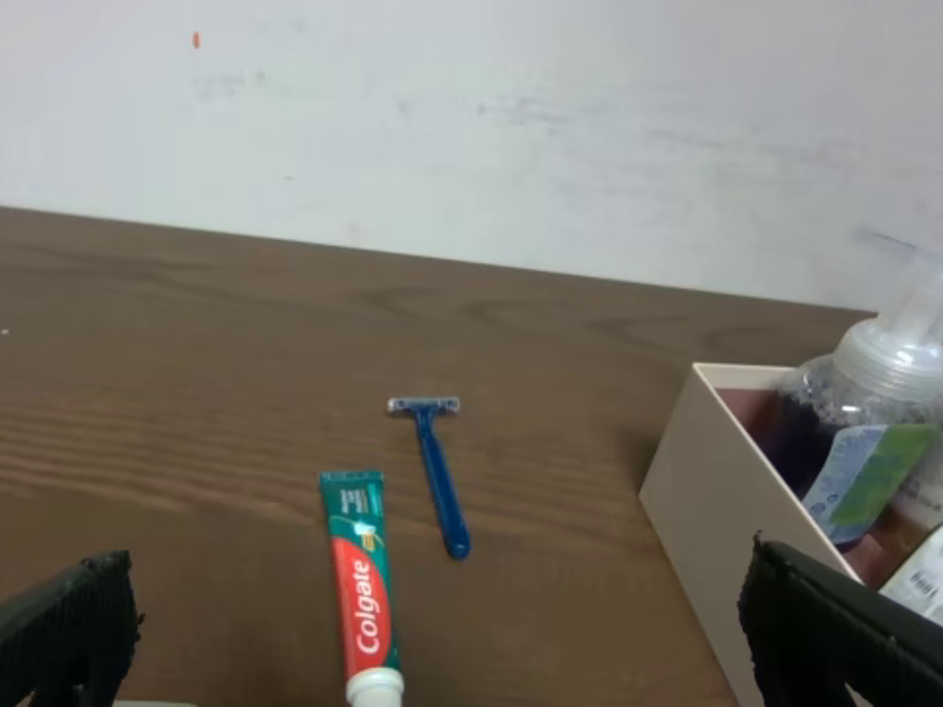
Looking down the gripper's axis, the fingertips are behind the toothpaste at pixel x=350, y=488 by 7.8 inches.
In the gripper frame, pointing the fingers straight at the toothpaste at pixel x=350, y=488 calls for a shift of 1.6 inches to the left and 5.4 inches down.
